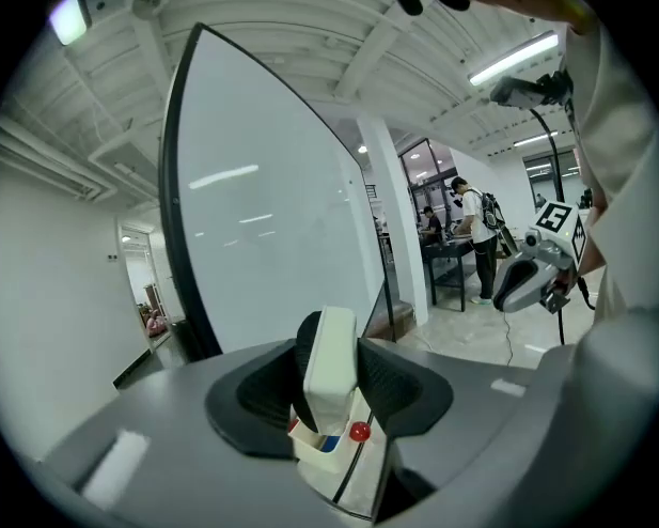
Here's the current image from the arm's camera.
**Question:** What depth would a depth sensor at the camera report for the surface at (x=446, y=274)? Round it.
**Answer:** 2.1 m.

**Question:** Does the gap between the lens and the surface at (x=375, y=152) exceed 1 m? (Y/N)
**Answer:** Y.

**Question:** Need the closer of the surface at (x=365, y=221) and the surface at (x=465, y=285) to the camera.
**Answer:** The surface at (x=365, y=221).

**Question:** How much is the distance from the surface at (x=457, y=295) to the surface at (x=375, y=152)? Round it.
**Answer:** 2.3 m.

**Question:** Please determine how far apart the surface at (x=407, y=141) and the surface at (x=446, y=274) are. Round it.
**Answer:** 5.8 m.

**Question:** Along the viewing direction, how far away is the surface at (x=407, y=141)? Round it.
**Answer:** 5.0 m.

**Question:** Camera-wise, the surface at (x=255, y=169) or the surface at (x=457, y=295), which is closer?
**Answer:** The surface at (x=255, y=169).

